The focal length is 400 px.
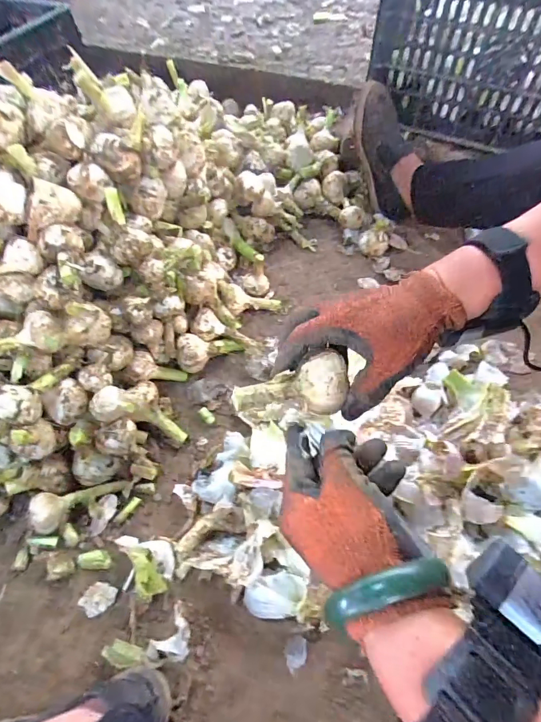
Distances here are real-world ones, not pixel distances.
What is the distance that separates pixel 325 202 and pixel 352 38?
556 millimetres

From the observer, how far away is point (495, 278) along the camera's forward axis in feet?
0.955

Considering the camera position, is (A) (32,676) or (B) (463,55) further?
(B) (463,55)

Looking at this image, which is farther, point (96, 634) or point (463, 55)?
point (463, 55)

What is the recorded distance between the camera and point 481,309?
301 mm

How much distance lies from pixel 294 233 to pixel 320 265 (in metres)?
0.085

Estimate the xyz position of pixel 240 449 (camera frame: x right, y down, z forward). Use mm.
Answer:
(-41, 120, 542)

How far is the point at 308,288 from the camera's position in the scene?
713mm

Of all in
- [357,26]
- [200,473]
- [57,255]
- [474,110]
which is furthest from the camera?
[357,26]

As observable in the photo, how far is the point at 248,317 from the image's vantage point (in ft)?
2.181

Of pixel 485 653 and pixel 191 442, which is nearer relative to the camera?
pixel 485 653

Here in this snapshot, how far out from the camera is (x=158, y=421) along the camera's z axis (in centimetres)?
56.8

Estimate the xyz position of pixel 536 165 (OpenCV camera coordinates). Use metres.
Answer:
(0.467, -0.344, 0.705)

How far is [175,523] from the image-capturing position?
52.0 cm

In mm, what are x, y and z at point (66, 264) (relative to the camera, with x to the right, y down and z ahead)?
(-238, -113, 470)

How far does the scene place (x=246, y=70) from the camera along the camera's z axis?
94.4 cm

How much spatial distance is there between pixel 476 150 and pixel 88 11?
1.079 meters

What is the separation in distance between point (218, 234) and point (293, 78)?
493 millimetres

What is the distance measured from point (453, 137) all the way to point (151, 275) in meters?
0.605

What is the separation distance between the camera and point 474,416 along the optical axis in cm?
55.3

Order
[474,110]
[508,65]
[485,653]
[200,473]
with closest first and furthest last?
[485,653] < [200,473] < [508,65] < [474,110]

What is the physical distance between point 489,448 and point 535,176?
0.521m

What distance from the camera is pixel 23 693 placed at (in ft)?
1.387
